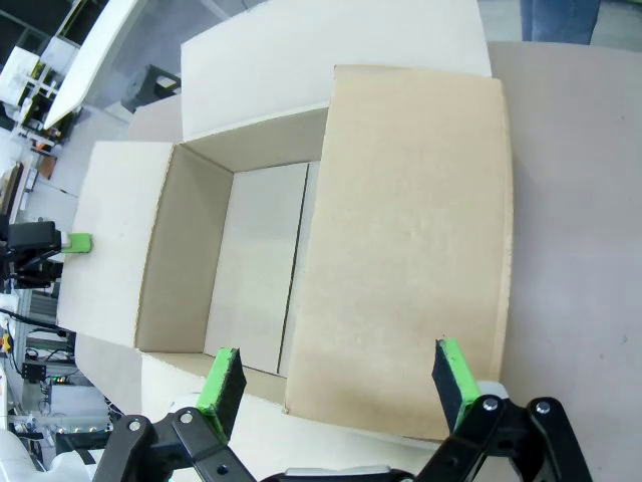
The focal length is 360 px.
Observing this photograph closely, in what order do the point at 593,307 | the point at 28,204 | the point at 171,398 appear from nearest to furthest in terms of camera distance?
the point at 593,307, the point at 171,398, the point at 28,204

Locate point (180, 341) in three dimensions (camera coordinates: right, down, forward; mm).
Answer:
(-172, 112, 407)

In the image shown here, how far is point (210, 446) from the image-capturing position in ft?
0.281

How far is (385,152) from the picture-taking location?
21.9 centimetres

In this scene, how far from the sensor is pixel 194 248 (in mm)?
423

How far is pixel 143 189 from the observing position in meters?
0.378

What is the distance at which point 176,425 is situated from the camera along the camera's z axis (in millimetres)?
94

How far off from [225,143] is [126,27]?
1253mm

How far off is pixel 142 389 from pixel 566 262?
441 millimetres

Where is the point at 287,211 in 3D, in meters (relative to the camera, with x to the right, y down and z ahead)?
(-0.040, -0.043, 0.414)

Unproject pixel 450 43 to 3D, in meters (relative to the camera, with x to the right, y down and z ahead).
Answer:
(0.098, -0.156, 0.233)

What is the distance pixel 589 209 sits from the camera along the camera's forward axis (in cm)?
25.6

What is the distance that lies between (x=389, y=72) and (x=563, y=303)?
229 mm

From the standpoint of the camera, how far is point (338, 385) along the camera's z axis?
199 millimetres

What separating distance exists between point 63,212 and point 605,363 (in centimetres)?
357.0

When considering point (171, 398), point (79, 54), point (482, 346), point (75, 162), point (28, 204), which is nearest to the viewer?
point (482, 346)

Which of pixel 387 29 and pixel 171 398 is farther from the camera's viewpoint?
pixel 171 398

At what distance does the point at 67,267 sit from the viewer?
1.221ft

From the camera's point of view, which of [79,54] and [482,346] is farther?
[79,54]

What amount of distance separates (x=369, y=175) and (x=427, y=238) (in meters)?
0.053

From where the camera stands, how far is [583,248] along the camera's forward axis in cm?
25.4

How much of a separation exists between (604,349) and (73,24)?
6608mm

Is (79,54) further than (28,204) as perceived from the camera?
No
